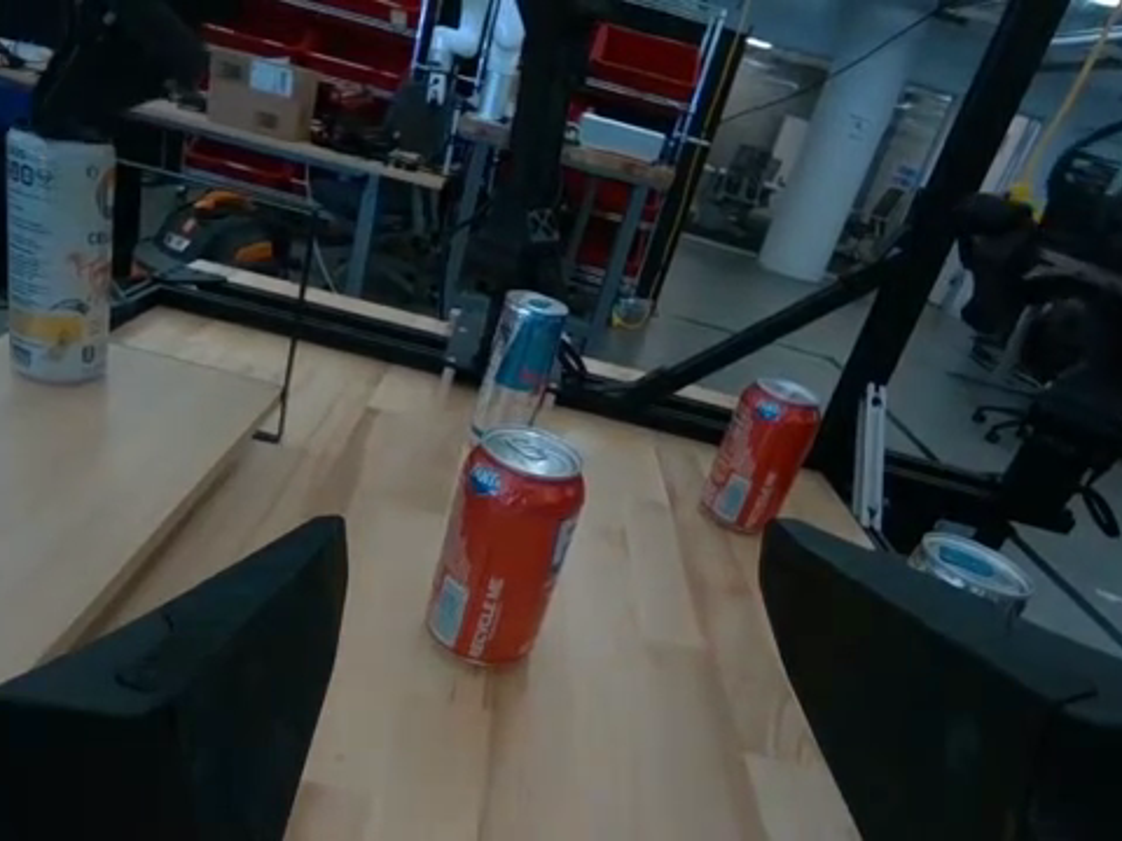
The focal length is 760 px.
The span of the red can at (779, 412) along its longest direction is 13 centimetres.
Lengthwise, the white can at (61, 171) comes in at around 15 centimetres.
The image puts the red can at (779, 412) at a depth of 59 centimetres.
The camera sees the white can at (61, 171) at a depth of 44 centimetres.
Measured in 3D, the distance from the white can at (61, 171) to the red can at (779, 412) is 52 centimetres.
A grasp on the red can at (779, 412) requires a jaw opening of about 6 centimetres.
